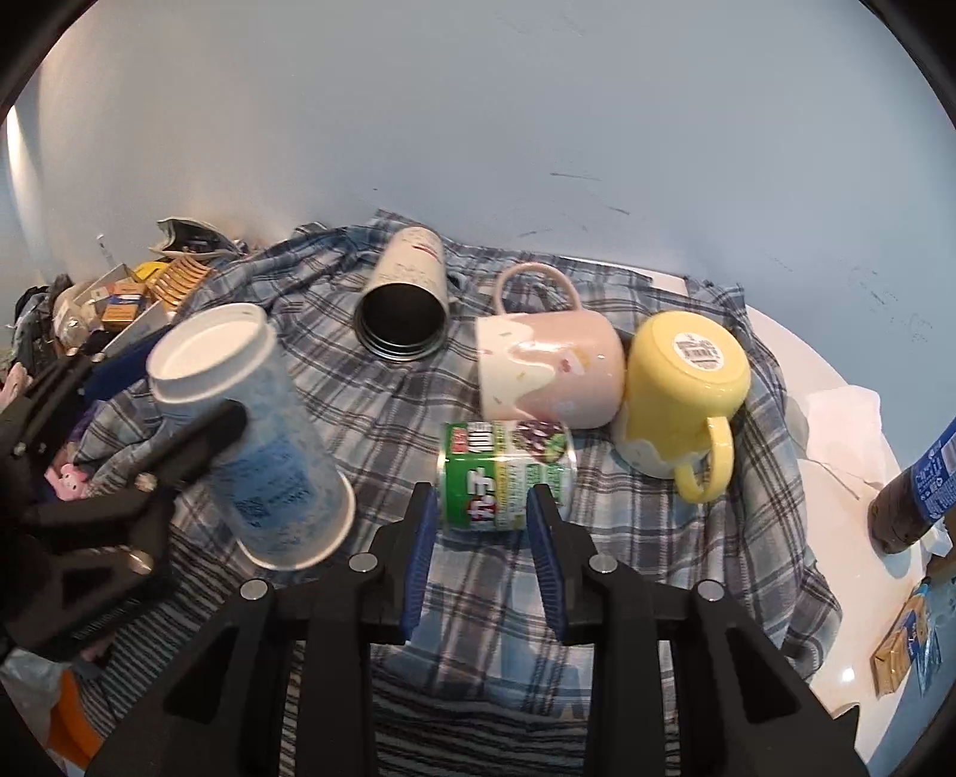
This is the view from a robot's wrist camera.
Seen from the wrist camera, is moving the yellow mug at (688, 370) toward the green can at (489, 462) a move to the right or to the left? left
With the gripper camera view in mind, would the green can at (489, 462) be wider than 20 cm? nope
Which way along the image's horizontal axis does the plaid cloth at (483, 643) need to go to meet the yellow mug at (688, 370)? Reply with left or right. right
